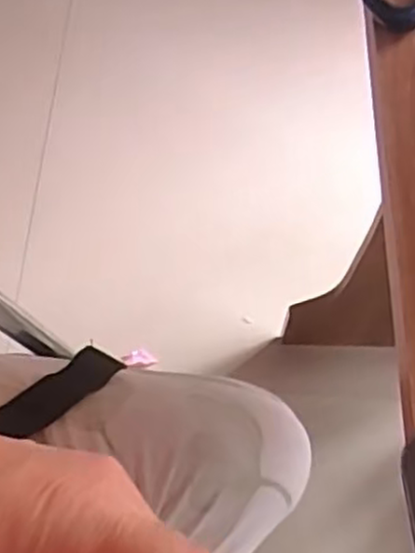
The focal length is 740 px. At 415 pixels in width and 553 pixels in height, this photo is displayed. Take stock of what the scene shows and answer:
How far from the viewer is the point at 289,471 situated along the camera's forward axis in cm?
54.1

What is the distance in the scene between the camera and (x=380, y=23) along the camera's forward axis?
37.9 cm

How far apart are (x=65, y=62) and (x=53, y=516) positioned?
1473 mm

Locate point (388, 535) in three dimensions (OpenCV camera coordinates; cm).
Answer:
(23.3, 33.4, 93.8)

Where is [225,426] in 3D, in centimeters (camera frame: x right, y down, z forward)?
(1.3, 10.7, 52.7)

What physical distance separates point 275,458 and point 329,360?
0.512 metres

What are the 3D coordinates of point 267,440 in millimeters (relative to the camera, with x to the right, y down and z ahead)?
(43, 119, 532)

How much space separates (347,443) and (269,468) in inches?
19.25

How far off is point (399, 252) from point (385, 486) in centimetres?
71.3

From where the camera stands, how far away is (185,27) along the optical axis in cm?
147.6

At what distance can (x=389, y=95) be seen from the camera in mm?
363

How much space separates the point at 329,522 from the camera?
3.144 feet

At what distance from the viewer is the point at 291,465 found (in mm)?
544

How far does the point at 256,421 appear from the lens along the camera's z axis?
53.7 cm

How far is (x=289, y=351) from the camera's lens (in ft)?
3.409

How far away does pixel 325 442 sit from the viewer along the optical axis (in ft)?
3.254
